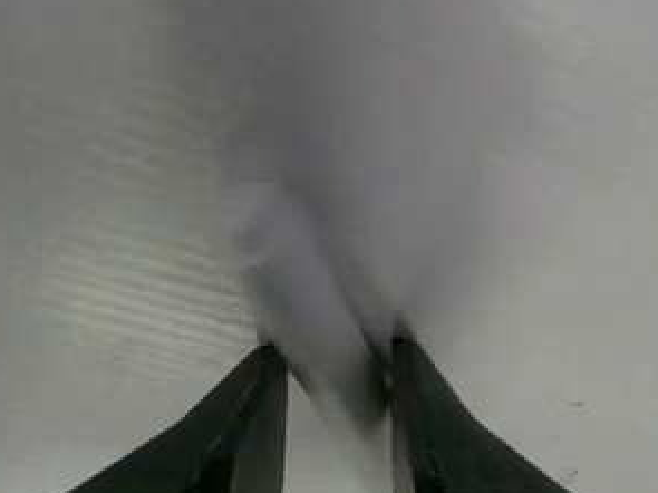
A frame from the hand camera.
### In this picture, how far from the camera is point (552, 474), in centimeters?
17.1

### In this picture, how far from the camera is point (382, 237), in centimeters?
12.9

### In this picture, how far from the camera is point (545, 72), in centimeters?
10.8

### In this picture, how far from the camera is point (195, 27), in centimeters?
10.6

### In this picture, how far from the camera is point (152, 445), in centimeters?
9.9

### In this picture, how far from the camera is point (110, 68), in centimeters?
11.0

